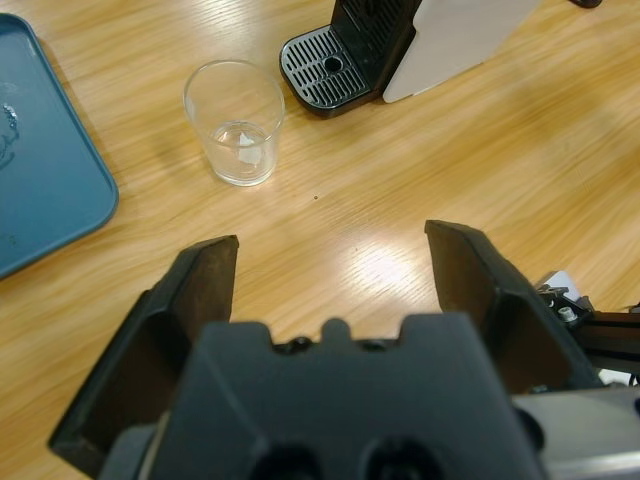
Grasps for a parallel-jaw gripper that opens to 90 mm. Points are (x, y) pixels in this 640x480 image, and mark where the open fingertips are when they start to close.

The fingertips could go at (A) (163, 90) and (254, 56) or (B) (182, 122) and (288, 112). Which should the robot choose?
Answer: B

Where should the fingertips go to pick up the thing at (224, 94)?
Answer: [[179, 118], [290, 114]]

